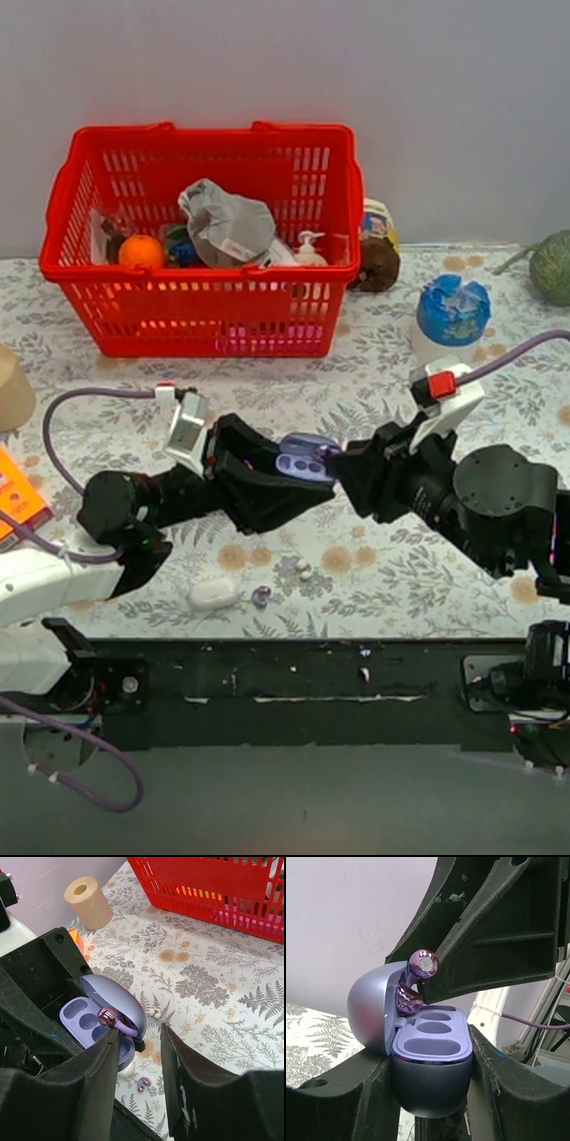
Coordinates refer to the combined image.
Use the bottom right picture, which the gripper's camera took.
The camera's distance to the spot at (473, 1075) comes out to 102mm.
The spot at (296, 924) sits 664mm from the camera.
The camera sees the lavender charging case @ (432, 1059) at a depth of 87mm.
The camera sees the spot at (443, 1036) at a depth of 103mm.
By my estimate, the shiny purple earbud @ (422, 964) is 129mm from the camera.
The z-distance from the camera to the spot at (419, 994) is 131mm.
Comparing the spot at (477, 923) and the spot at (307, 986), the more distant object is the spot at (307, 986).
